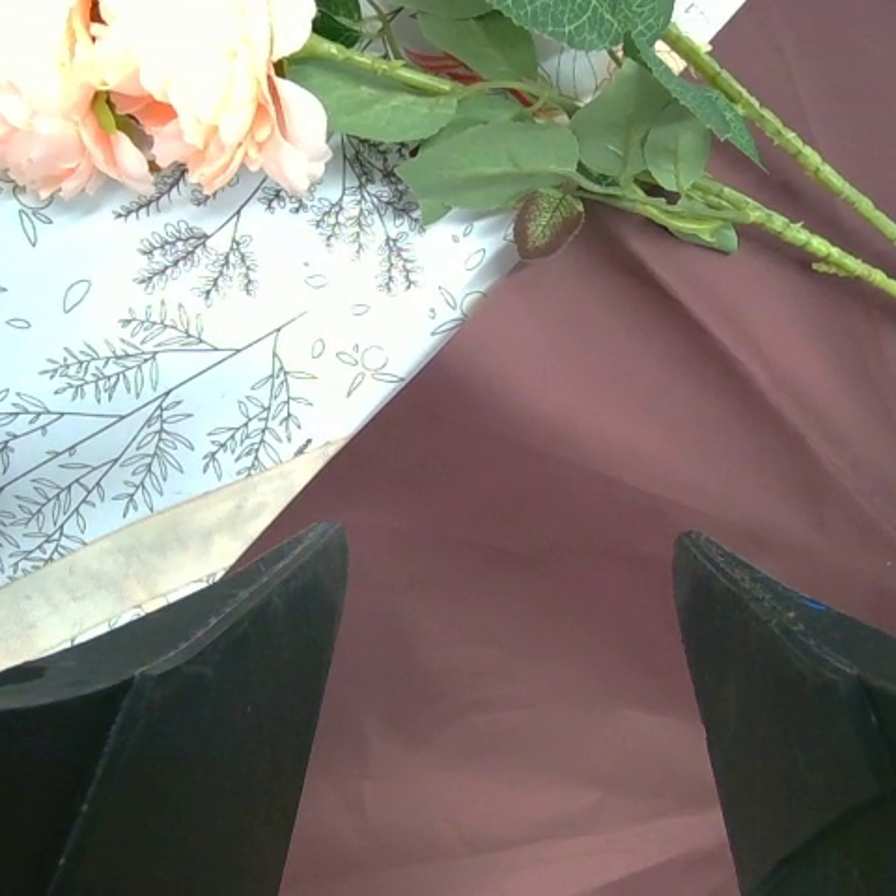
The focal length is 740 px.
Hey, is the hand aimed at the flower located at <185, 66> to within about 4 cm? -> nope
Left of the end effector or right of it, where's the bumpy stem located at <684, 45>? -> right
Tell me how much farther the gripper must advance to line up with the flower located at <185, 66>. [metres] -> 0.073 m
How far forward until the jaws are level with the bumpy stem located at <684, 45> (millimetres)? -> 143 mm
